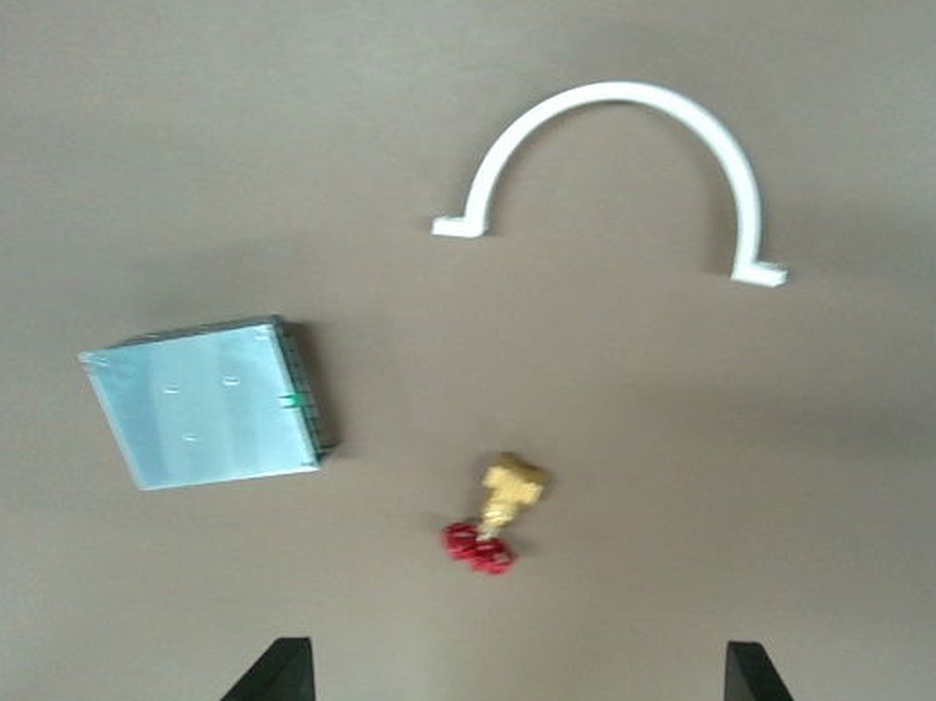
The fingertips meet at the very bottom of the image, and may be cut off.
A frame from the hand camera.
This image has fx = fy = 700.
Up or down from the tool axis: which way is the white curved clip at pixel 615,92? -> up
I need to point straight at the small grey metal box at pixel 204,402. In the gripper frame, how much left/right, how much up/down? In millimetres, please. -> 216 millimetres to the left, 46 millimetres up
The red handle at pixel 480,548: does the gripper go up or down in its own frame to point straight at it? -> down
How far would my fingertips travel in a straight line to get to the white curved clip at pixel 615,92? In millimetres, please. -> approximately 306 millimetres
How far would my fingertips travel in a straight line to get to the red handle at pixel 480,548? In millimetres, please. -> approximately 307 millimetres
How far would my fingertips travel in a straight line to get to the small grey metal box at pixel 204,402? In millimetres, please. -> approximately 355 millimetres
